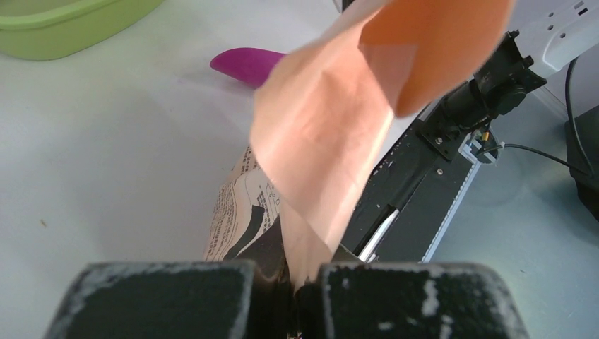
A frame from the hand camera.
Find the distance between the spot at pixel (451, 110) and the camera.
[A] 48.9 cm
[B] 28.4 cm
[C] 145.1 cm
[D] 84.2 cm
A
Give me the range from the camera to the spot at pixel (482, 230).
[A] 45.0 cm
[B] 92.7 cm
A
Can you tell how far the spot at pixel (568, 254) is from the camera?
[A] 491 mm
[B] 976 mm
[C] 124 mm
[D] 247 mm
A
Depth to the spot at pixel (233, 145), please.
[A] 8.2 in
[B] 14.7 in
B
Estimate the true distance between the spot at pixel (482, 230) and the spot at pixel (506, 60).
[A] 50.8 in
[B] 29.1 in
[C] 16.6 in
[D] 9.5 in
D
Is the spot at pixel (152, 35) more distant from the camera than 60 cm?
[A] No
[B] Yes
A
